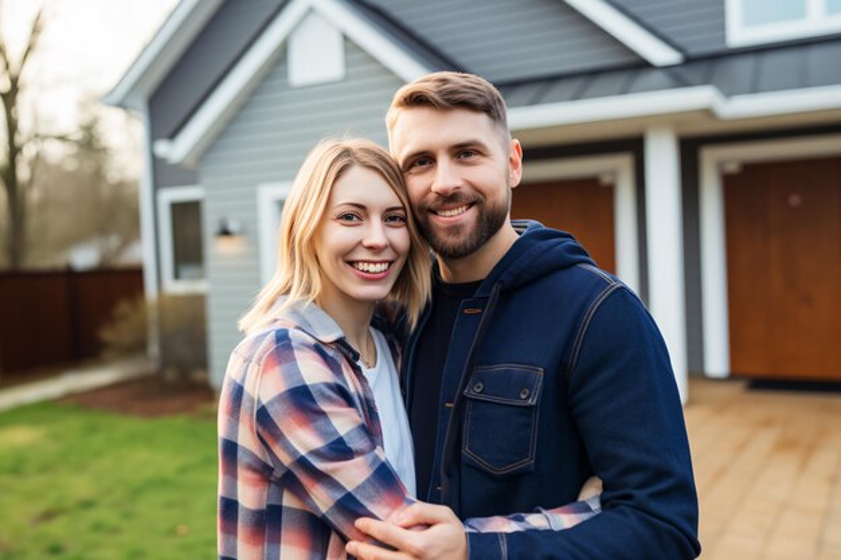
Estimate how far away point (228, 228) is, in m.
8.289
